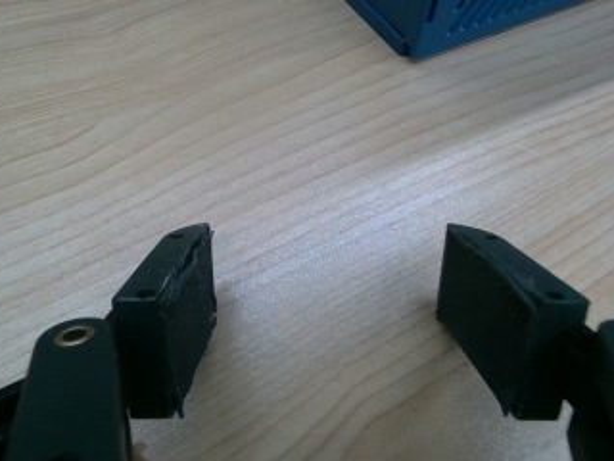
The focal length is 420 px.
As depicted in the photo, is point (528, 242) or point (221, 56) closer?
point (528, 242)

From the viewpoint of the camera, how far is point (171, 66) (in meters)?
0.15

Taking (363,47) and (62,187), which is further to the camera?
(363,47)

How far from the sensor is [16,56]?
0.16 m

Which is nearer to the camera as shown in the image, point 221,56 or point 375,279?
point 375,279

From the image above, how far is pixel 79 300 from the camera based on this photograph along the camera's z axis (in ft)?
0.35

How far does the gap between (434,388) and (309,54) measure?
124 mm

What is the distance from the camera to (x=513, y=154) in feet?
0.45

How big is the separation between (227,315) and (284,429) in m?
0.03

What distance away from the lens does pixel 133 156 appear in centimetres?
13.2

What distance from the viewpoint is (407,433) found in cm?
9.5

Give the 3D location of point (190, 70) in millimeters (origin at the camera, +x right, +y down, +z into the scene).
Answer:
(-44, -60, 154)

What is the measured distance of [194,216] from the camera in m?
0.12

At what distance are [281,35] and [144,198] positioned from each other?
0.09 metres

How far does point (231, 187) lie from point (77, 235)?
4.7 cm

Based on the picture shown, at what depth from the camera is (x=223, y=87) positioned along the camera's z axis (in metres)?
0.15

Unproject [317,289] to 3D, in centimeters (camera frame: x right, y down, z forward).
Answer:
(0.3, 1.6, 11.2)

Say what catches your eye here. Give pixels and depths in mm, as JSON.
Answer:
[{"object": "rack", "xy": [426, 29], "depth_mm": 146}]
